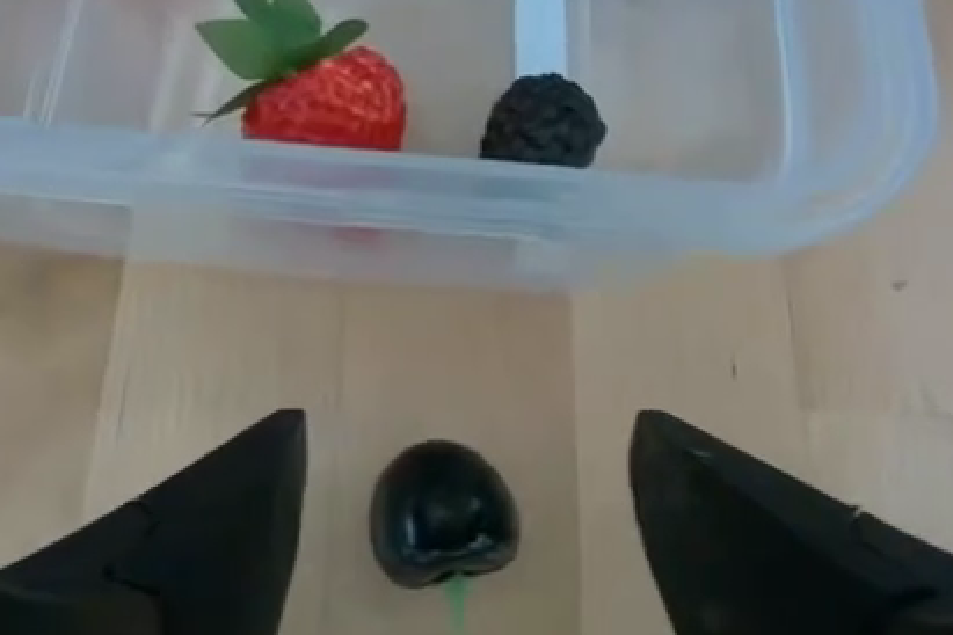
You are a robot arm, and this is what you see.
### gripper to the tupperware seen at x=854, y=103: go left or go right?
right

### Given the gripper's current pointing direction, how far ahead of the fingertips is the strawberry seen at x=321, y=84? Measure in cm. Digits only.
4.7

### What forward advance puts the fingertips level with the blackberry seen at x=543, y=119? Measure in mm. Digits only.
50

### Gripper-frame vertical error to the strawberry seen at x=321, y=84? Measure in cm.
4.9 up

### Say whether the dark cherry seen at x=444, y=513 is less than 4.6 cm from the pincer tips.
Yes.

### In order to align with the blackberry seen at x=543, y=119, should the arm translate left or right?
right

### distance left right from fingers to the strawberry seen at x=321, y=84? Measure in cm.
2.4 left

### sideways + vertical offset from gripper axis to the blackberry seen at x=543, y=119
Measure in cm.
1.8 right; 4.2 up

